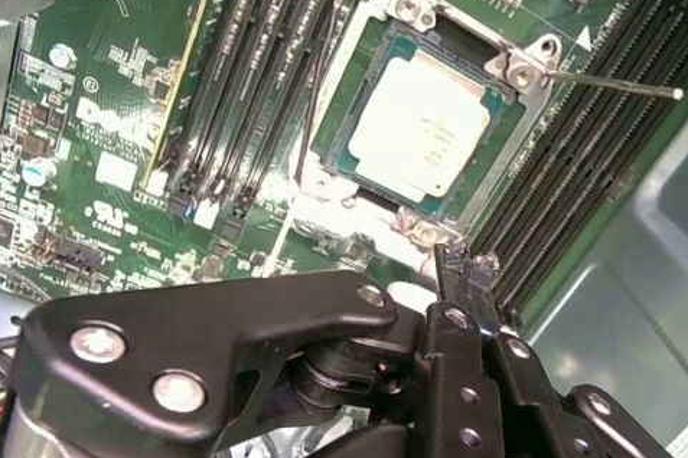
Operator: Suppose the thin locking lever stays put and the cpu gets nudged toward it. Seen from the camera, does the cpu slide left or right?
Robot: right
Operator: Which side of the image, left or right, is farther from the thin locking lever?
Robot: left
